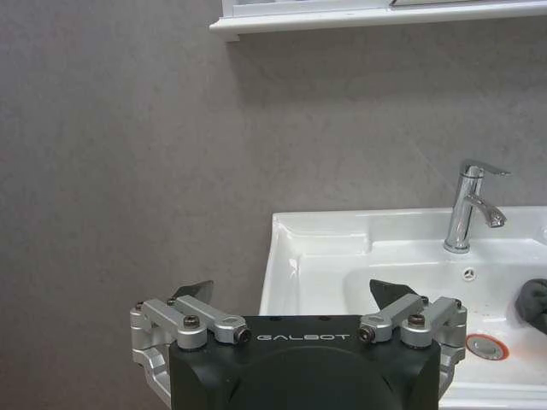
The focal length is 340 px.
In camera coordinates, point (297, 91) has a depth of 0.69 m.
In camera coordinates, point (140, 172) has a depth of 0.77 m.
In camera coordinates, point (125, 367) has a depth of 0.98 m.
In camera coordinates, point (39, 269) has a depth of 0.88 m.
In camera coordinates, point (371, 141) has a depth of 0.71 m.
